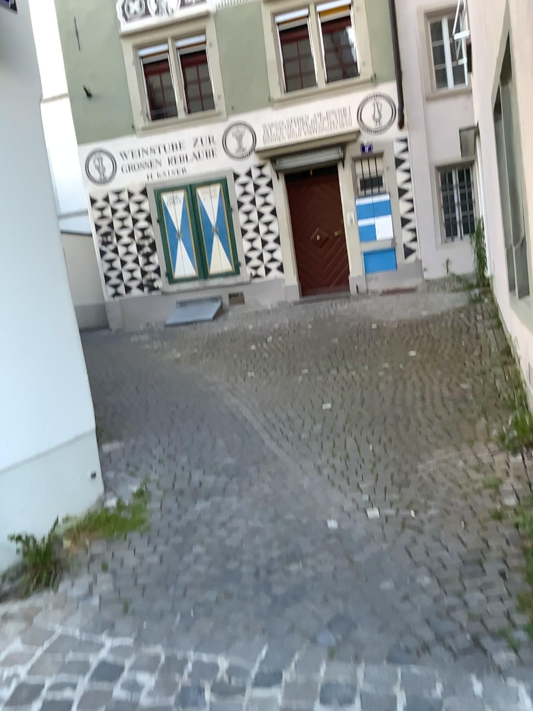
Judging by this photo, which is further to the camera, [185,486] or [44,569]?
[185,486]

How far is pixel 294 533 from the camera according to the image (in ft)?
8.58

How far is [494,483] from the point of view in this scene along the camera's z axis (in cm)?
286

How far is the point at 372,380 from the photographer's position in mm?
4879

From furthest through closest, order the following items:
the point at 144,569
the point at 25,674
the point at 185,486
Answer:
the point at 185,486 > the point at 144,569 > the point at 25,674

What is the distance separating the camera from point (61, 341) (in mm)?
2893

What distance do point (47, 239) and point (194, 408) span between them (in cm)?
208

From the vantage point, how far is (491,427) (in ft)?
12.3

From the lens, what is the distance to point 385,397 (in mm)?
4570

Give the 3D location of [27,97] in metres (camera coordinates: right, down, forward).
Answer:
(-1.14, -1.21, 2.85)

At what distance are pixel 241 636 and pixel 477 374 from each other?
9.61ft

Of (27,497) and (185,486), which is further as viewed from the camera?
(185,486)

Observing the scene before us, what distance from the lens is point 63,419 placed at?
285 centimetres

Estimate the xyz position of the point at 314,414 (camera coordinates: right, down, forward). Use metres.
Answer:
(0.37, 0.51, 4.57)

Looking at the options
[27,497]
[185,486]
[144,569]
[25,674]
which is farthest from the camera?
[185,486]

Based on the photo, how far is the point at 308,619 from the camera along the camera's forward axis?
202cm

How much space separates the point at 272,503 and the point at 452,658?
134 cm

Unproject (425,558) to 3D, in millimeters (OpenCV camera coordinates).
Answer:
(614, 810, 2277)

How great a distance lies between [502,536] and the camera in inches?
92.7

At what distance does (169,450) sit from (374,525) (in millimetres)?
1669

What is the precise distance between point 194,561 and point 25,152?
2002mm

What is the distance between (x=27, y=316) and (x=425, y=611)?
2.04 meters
